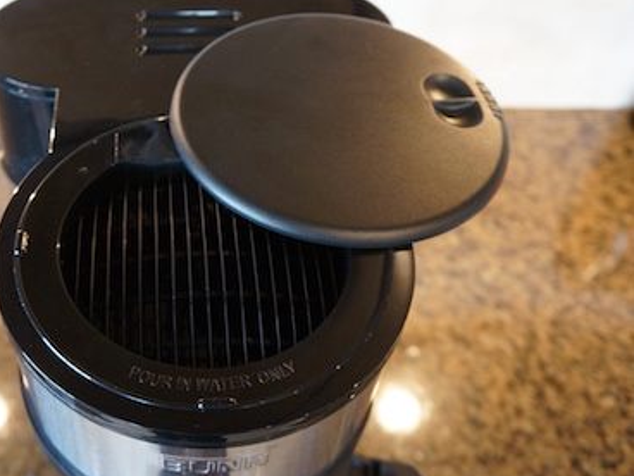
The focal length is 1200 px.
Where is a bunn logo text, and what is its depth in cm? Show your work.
Location: (212, 463)
Opposite edges: (162, 464), (267, 461)
Span in the image = sqrt((267 - 162)**2 + (464 - 461)**2) = 105 px
Actual span ~ 4.3 cm
Distance from the camera = focal length * actual span / span in the image = 1200 * 4.3 / 105 = 49.1 cm
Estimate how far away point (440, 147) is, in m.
0.526
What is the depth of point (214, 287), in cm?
52.9
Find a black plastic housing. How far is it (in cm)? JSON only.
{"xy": [116, 54], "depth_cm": 61.5}
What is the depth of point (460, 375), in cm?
72.6
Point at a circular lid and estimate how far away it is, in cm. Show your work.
Location: (340, 131)
Opposite edges: (174, 97), (502, 162)
Span in the image = sqrt((502 - 174)**2 + (162 - 97)**2) = 334 px
Actual span ~ 14.7 cm
Distance from the camera = focal length * actual span / span in the image = 1200 * 14.7 / 334 = 52.8 cm
